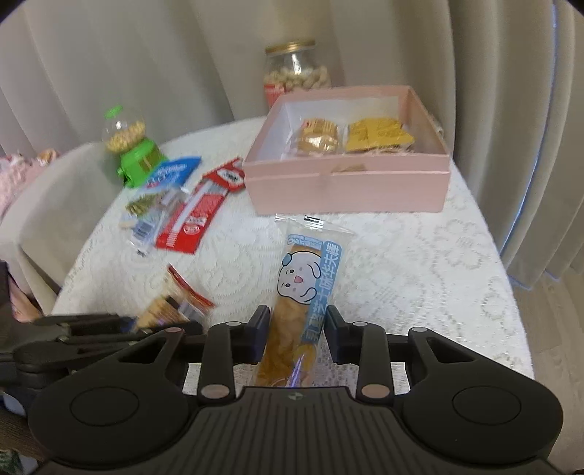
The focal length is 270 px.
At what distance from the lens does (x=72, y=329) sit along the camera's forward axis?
0.152 meters

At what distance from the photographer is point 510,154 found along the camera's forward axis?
40.2cm

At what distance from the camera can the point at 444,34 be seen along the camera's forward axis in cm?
27.9

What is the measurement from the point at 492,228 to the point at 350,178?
53.6 cm

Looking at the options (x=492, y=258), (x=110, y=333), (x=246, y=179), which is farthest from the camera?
(x=246, y=179)

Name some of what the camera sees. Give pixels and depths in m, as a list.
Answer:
- yellow packet [377,135]: 0.320 m
- pink box [347,182]: 0.254 m
- gold-wrapped snack [319,137]: 0.336 m
- long blue-and-white pastry stick pack [304,292]: 0.123 m

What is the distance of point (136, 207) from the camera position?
0.355 m

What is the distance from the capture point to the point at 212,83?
18.95 inches

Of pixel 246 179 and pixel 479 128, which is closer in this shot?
pixel 246 179

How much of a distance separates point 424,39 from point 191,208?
0.453 metres

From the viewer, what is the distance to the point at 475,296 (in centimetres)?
19.0

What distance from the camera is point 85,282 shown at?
0.984 feet

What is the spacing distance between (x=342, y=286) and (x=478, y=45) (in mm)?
425

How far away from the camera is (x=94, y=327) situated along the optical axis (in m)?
0.167

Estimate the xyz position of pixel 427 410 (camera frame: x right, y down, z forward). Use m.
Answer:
(0.029, 0.036, 0.047)

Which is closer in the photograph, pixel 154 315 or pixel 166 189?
pixel 154 315

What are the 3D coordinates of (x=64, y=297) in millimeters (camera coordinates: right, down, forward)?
(-341, 77, 290)

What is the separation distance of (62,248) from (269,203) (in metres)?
0.345
